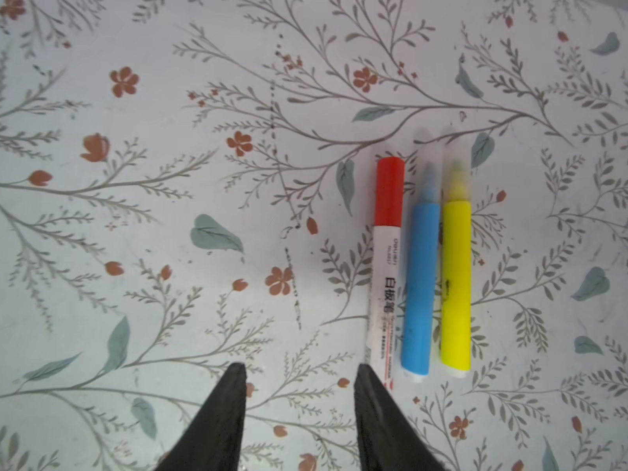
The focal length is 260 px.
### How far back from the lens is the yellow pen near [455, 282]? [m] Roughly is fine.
0.16 metres

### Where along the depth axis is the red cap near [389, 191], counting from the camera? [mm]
155 millimetres

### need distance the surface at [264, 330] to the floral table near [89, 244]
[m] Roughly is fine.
0.11 metres

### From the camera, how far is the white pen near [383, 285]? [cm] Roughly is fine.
16 centimetres

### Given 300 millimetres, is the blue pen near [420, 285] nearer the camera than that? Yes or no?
Yes

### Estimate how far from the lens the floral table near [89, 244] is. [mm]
140 millimetres

